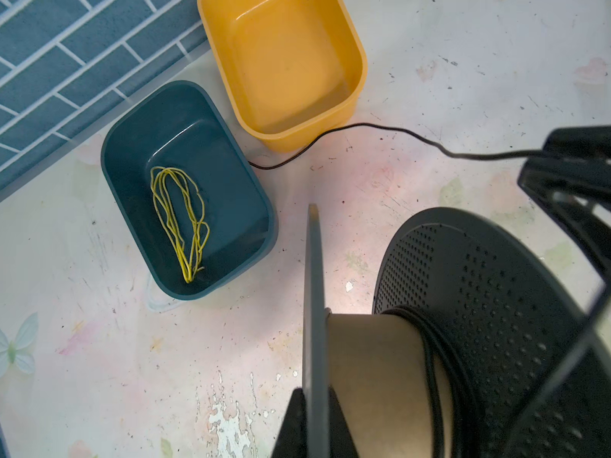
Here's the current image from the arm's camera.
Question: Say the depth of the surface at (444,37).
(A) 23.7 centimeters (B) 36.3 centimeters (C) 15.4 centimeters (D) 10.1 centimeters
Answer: (B)

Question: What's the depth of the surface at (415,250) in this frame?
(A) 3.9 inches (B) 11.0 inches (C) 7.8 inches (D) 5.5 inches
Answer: (D)

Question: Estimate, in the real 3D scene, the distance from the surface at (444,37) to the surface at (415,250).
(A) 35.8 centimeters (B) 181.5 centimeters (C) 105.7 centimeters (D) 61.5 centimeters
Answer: (A)

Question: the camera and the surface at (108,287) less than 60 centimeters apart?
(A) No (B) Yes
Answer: (B)

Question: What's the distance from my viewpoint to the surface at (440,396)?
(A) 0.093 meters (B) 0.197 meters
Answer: (A)

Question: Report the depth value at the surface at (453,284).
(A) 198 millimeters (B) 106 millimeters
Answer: (B)

